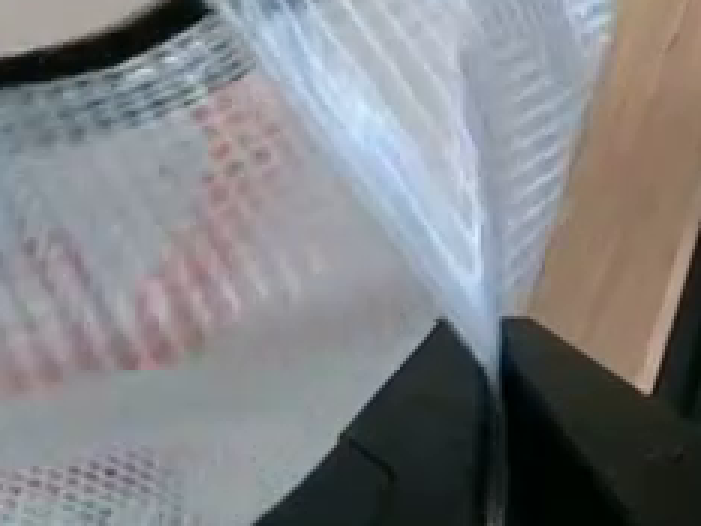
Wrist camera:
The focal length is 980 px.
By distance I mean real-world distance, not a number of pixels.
> How much distance lies between pixel [296, 365] and pixel [576, 368], point to point? Answer in a sentence.
Pixel [296, 365] and pixel [576, 368] sit about 0.156 m from each other.
> How much distance lies between pixel [485, 461] and pixel [624, 208], point to point? Answer in a sentence.
Pixel [485, 461] and pixel [624, 208] sit about 0.253 m from each other.
> How much distance lies between pixel [630, 413] and pixel [615, 425], point to point? Answer in a sentence.
Pixel [630, 413] and pixel [615, 425] sit about 0.003 m from each other.
